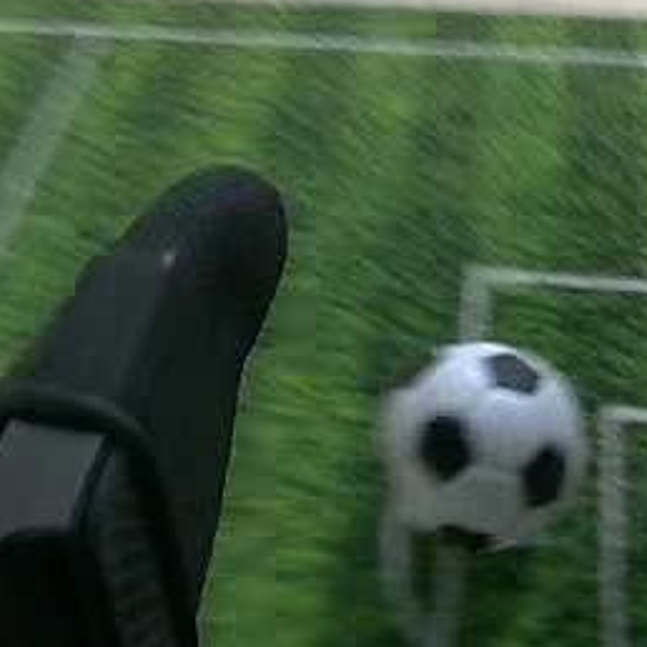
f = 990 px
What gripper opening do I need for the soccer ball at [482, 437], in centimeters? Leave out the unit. 2.3
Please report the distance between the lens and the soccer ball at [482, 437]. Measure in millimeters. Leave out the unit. 109
